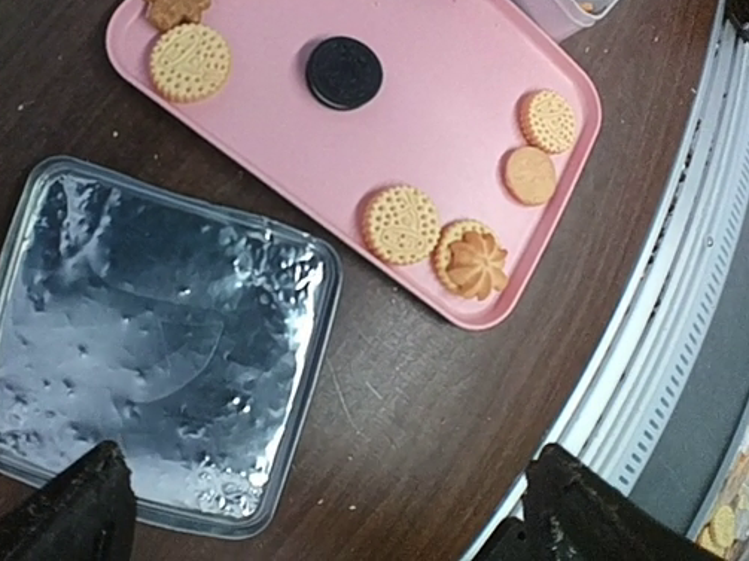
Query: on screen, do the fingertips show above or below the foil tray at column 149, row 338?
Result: Below.
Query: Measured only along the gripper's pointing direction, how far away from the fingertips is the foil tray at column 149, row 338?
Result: Approx. 14.6 cm.
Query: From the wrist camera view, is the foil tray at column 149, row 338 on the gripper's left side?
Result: Yes
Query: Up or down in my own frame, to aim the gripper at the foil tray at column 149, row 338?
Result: Down.
